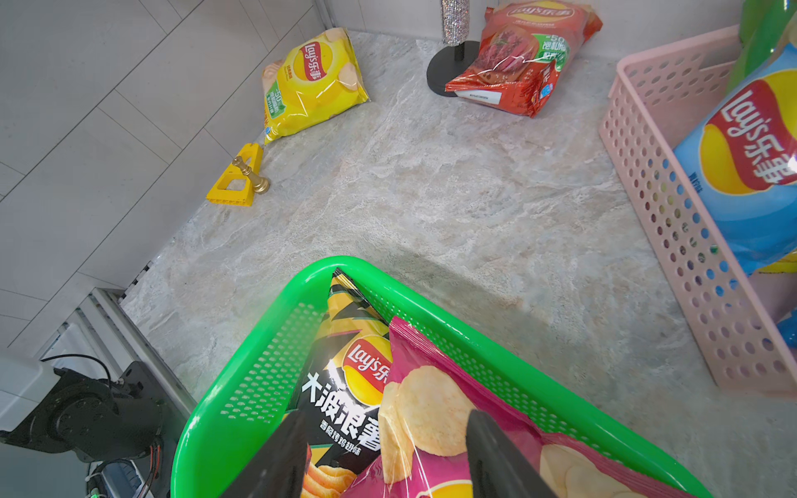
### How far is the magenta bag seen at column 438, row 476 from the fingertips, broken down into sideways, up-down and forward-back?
To land the fingertips on the magenta bag seen at column 438, row 476, translate the gripper 0.030 m right, 0.091 m down and 0.033 m forward.

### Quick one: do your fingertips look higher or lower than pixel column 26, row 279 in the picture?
The fingertips are lower in the picture.

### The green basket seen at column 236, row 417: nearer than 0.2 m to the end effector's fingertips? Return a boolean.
false

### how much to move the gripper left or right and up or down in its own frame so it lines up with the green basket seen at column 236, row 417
To center the green basket seen at column 236, row 417 on the tool axis, the gripper moves 0.159 m left and 0.178 m down.

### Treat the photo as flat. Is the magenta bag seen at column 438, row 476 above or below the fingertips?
The magenta bag seen at column 438, row 476 appears below the fingertips in the photo.

